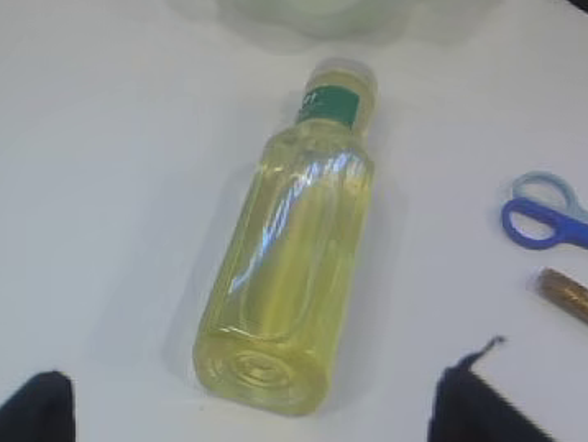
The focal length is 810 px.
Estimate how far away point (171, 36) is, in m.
0.54
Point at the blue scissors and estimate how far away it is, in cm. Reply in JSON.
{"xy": [577, 227], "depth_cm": 44.8}
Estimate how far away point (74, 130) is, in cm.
48.4
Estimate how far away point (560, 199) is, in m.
0.47
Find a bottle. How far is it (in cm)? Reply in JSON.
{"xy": [271, 326], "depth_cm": 34.3}
